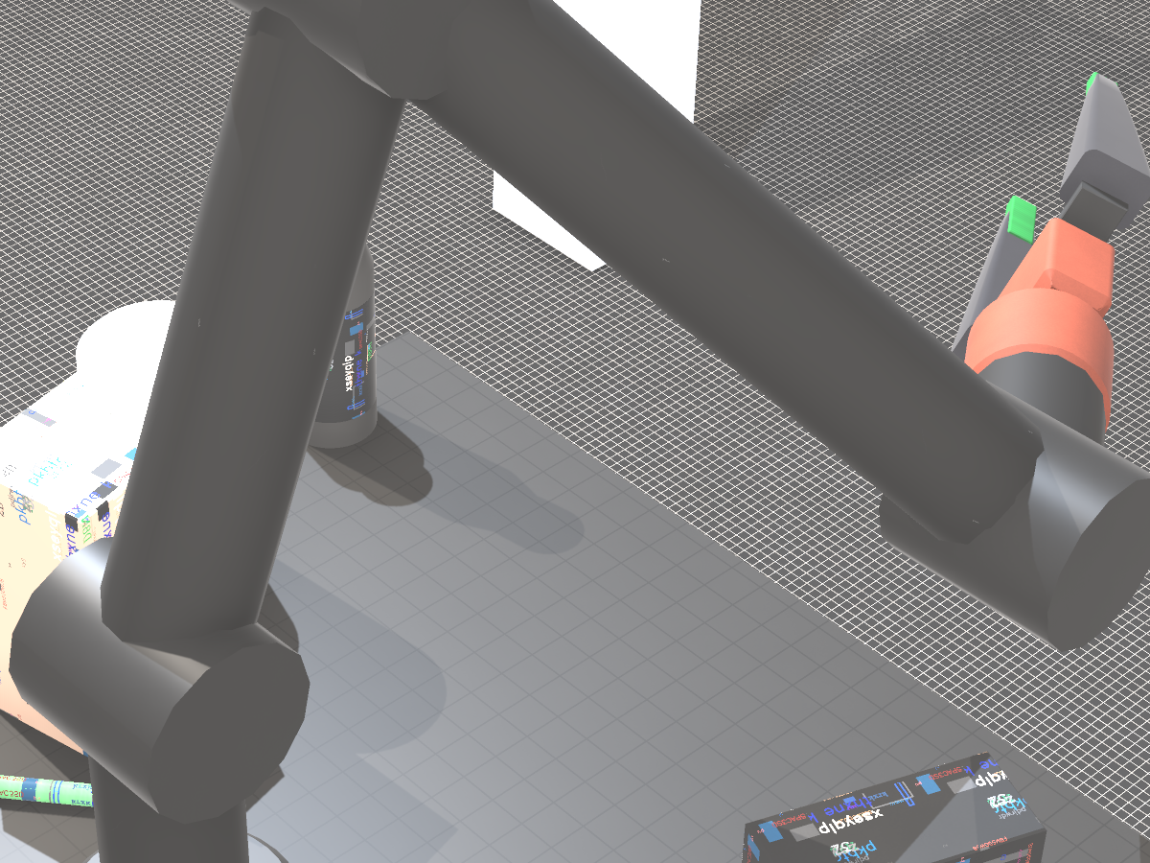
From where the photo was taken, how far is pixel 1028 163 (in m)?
3.197

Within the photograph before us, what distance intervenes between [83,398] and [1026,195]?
7.076 ft

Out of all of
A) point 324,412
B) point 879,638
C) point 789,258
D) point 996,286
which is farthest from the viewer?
point 879,638

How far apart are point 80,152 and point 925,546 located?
228.4 centimetres

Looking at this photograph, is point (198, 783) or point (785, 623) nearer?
point (198, 783)

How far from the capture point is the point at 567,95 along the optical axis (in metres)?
0.882

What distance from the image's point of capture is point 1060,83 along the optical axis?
10.937 feet

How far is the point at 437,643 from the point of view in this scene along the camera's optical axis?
47.55 inches

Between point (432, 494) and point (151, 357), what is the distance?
0.177m

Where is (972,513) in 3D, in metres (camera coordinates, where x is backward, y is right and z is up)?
(-0.980, 0.138, -0.028)

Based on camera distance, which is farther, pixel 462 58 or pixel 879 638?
pixel 879 638

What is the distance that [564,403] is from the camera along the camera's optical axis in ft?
9.284

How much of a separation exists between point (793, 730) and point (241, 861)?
26.5 cm

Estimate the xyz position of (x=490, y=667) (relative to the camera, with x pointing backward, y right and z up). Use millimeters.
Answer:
(-1197, -36, -100)

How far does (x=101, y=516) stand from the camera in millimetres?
1072

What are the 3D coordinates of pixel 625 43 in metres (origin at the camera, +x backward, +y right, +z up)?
(-2.856, 0.051, 0.392)

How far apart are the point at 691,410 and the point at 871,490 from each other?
208 millimetres

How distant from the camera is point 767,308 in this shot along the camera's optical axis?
0.927 meters

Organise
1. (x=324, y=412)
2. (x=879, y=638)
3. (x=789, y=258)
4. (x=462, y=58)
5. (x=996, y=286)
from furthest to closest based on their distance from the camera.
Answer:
(x=879, y=638), (x=324, y=412), (x=996, y=286), (x=789, y=258), (x=462, y=58)

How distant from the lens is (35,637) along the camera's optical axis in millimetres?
957

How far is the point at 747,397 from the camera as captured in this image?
2.845m

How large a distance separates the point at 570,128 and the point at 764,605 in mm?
396

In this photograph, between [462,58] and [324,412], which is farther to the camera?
[324,412]
